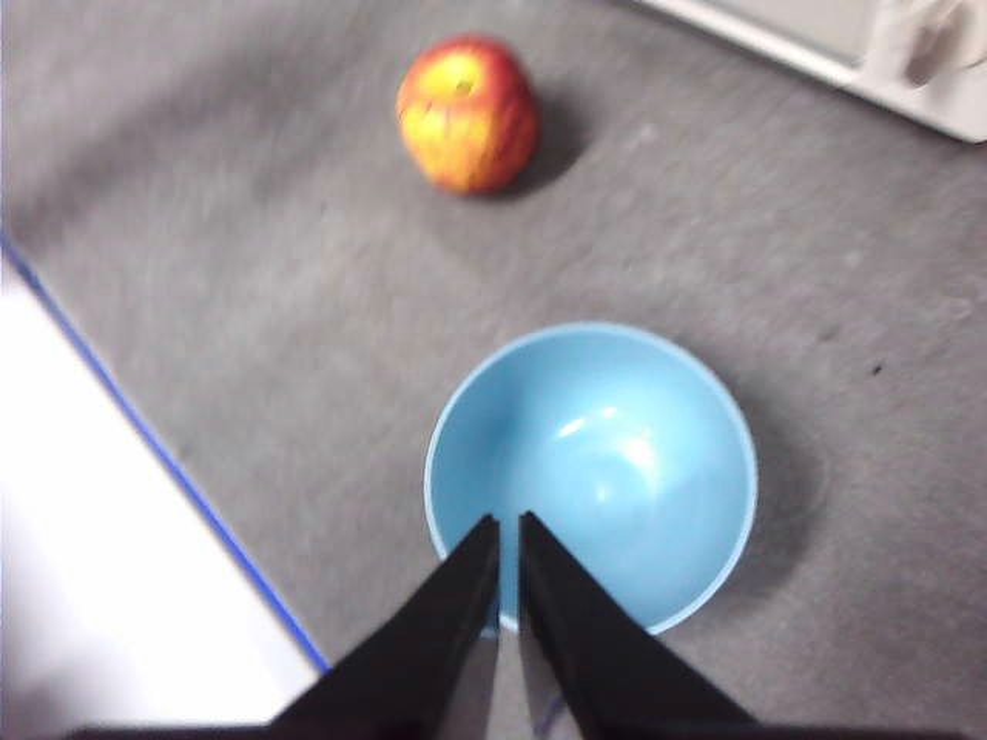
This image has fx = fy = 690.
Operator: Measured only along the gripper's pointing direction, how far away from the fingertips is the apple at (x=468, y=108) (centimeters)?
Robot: 25 centimeters.
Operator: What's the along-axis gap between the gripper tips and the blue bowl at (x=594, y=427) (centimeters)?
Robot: 18 centimeters.
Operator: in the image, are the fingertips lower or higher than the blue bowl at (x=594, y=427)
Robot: Lower.
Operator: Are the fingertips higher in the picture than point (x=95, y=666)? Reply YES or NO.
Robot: YES.
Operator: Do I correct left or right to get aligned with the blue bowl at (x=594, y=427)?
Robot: Right.
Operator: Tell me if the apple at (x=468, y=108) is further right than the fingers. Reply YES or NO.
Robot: NO.
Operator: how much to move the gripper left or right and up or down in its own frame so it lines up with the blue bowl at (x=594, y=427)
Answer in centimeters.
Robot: Right 4 centimeters / down 7 centimeters.
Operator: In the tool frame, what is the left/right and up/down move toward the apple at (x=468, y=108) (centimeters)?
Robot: Left 2 centimeters / up 7 centimeters.
